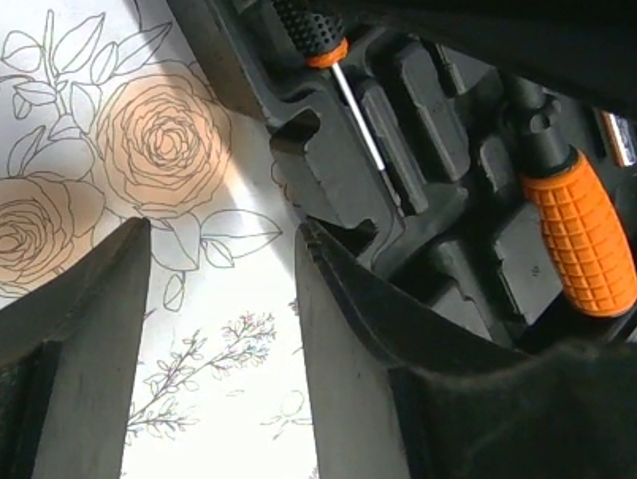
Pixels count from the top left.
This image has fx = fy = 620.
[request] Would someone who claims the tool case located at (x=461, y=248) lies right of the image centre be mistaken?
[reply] No
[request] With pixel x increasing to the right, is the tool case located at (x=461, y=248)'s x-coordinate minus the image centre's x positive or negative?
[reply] Positive
